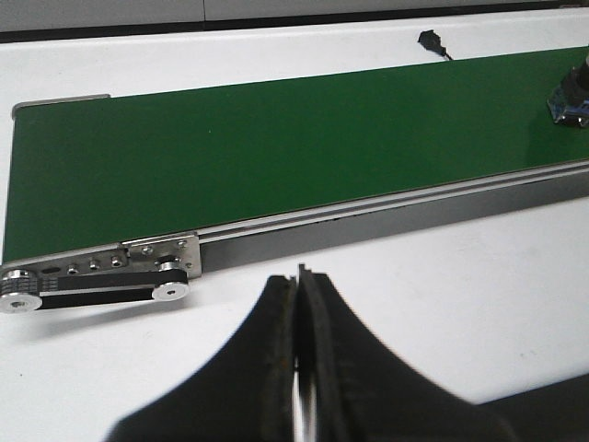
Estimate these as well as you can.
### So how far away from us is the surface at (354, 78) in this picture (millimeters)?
451

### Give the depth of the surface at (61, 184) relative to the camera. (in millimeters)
346

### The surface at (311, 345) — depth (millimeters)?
94

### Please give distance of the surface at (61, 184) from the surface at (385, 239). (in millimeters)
279

